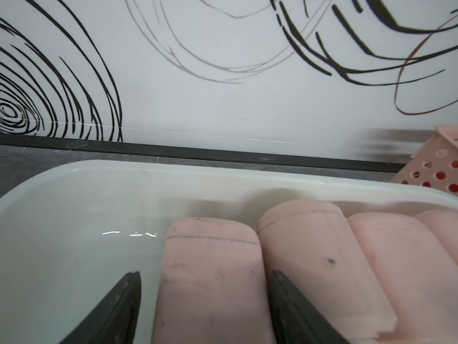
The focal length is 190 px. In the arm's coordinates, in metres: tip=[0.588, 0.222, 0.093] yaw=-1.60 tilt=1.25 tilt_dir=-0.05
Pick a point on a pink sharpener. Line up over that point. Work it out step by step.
Pink sharpener: at (211, 253)
Spot straight below the gripper: (205, 280)
Error right in the image ≈ 0.003 m
Error up in the image ≈ 0.009 m
Image right, in the arm's axes = (cos(yaw), sin(yaw)) = (cos(-1.60), sin(-1.60)) = (-0.029, -1.000)
Image up, in the arm's axes = (-sin(yaw), cos(yaw)) = (1.000, -0.029)
Move = error right × image right + error up × image up = 0.003 × (-0.029, -1.000) + 0.009 × (1.000, -0.029) = (0.009, -0.003) m
Goal = tip + move = (0.588, 0.222) + (0.009, -0.003) = (0.597, 0.219) m
Distance to move = √(0.009² + (-0.003)²) = 0.009 m
Lined up before moving (within 0.02 m)? 0.009 < 0.02, so yes
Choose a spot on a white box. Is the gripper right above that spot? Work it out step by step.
White box: at (113, 168)
Spot straight below the gripper: (205, 280)
Error right in the image ≈ -0.066 m
Error up in the image ≈ 0.066 m
Image right, in the arm's axes = (cos(yaw), sin(yaw)) = (cos(-1.60), sin(-1.60)) = (-0.029, -1.000)
Image up, in the arm's axes = (-sin(yaw), cos(yaw)) = (1.000, -0.029)
Move = error right × image right + error up × image up = -0.066 × (-0.029, -1.000) + 0.066 × (1.000, -0.029) = (0.068, 0.064) m
Goal = tip + move = (0.588, 0.222) + (0.068, 0.064) = (0.656, 0.286) m
Distance to move = √(0.068² + 0.064²) = 0.093 m
Lined up (within 0.02 m)? 0.093 ≥ 0.02, so no
